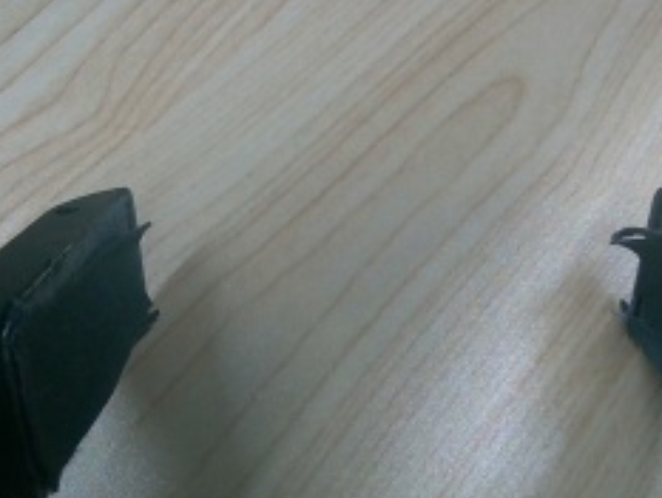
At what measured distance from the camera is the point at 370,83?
0.12 m

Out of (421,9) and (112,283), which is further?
(421,9)

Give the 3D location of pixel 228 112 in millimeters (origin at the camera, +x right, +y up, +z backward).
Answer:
(-19, 26, -118)

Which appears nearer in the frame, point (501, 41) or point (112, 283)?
point (112, 283)

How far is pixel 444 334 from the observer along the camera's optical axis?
0.10 meters

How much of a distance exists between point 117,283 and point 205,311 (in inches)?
0.89

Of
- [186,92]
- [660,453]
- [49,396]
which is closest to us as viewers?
[49,396]

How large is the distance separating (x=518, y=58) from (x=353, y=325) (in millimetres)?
64

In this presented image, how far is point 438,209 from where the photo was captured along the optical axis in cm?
10.9

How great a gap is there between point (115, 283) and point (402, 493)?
52mm

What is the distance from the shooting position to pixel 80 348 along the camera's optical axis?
7.4 centimetres

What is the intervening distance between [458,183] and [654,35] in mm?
56

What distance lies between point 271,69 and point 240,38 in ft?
0.03

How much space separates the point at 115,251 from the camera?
0.272 feet

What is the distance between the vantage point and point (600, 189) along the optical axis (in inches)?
4.36

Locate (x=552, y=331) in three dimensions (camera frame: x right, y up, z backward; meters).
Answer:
(0.037, -0.014, -0.101)

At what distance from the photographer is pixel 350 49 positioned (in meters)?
0.12

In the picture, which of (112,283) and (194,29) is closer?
(112,283)

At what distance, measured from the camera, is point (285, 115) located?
0.12m

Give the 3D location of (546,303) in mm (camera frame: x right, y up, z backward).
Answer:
(37, -9, -103)

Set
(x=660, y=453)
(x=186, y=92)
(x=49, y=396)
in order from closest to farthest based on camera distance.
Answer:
1. (x=49, y=396)
2. (x=660, y=453)
3. (x=186, y=92)

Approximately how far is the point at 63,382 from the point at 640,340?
0.09 metres

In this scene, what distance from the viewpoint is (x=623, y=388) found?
0.321 feet
